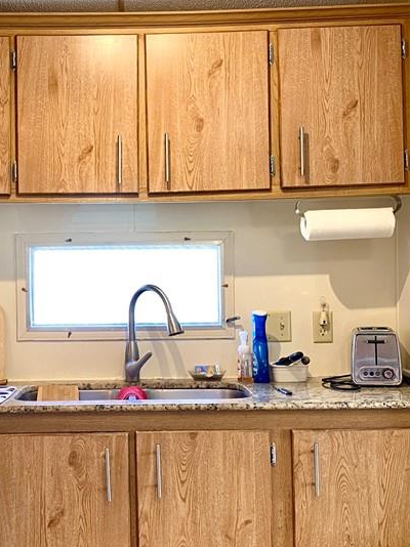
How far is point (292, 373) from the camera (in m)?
2.814
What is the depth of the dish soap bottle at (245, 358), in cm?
281.7
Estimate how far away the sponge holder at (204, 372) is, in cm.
287.7
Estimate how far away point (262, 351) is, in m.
2.798
